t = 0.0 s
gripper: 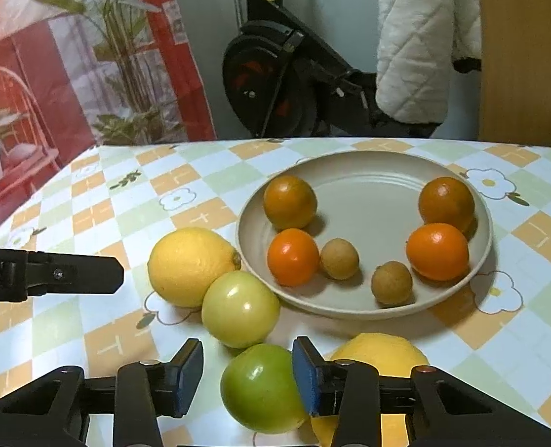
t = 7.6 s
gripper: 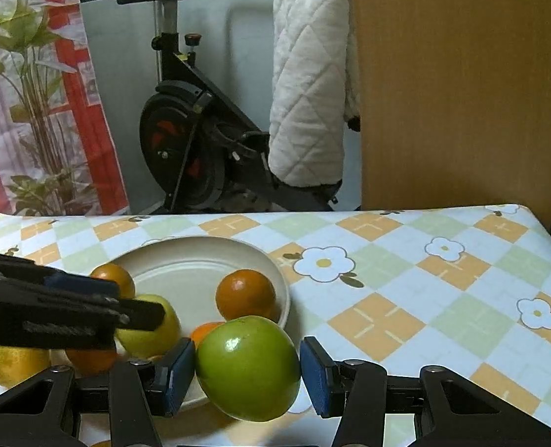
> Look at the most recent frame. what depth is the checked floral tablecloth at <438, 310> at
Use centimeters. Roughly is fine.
Depth: 27cm.
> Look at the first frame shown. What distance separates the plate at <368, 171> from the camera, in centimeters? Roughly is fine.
It's 34cm away.
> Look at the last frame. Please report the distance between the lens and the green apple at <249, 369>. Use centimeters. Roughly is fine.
Roughly 12cm.
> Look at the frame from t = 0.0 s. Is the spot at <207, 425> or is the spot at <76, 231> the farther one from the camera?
I think the spot at <76, 231>.
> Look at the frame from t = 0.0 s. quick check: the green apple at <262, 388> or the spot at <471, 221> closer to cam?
It's the green apple at <262, 388>.
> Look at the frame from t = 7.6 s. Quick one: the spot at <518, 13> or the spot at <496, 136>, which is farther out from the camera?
My answer is the spot at <496, 136>.
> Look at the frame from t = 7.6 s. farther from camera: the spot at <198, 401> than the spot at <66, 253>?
no
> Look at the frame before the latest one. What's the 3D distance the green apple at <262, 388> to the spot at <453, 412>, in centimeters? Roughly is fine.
Straight line: 8cm.
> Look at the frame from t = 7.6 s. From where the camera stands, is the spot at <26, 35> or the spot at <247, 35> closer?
The spot at <26, 35>, by the look of it.
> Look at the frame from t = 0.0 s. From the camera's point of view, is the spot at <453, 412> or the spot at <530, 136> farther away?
The spot at <530, 136> is more distant.
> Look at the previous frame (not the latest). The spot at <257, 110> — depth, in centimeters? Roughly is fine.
About 135cm.
